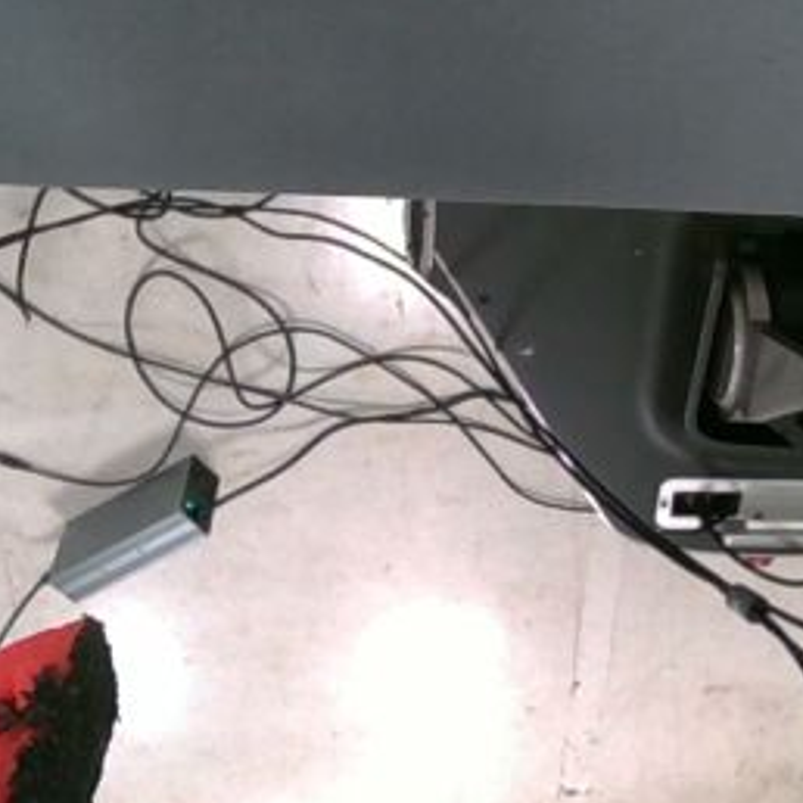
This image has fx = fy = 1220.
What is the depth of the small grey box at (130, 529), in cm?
149.8
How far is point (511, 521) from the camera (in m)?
1.526
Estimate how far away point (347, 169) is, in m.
0.227
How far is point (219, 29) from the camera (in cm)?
21.0
